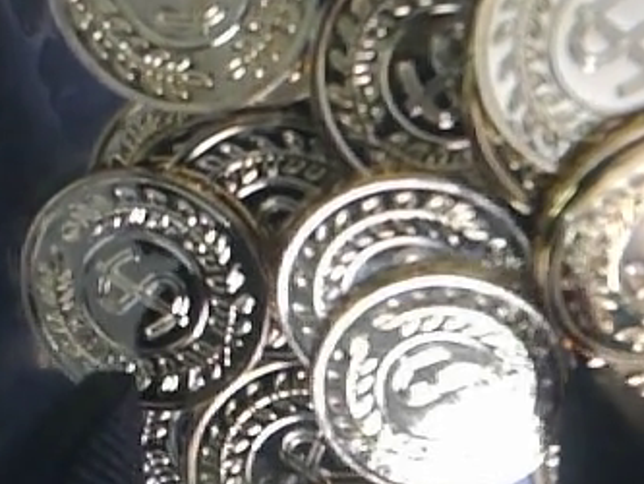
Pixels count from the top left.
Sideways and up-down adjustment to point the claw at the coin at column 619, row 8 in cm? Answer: 3.0 to the right, 5.3 up
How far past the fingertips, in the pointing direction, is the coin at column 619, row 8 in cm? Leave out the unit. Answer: 0.8
